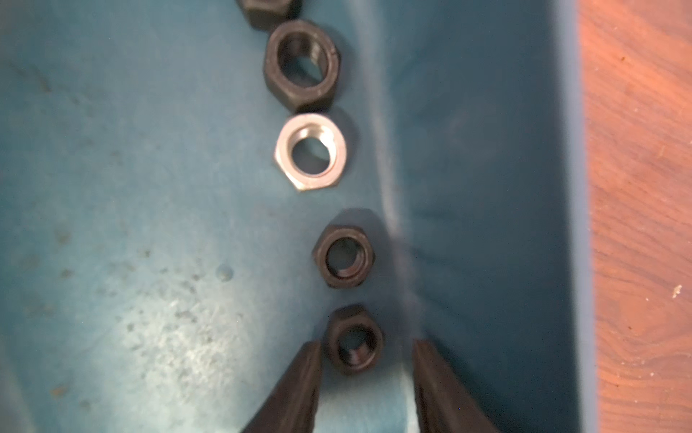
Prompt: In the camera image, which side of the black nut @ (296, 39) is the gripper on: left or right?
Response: Right

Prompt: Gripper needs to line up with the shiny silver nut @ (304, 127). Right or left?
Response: Left

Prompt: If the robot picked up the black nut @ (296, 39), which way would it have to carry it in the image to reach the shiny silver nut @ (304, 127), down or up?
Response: Down

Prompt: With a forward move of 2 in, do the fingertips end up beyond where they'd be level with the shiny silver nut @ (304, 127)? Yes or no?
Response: Yes

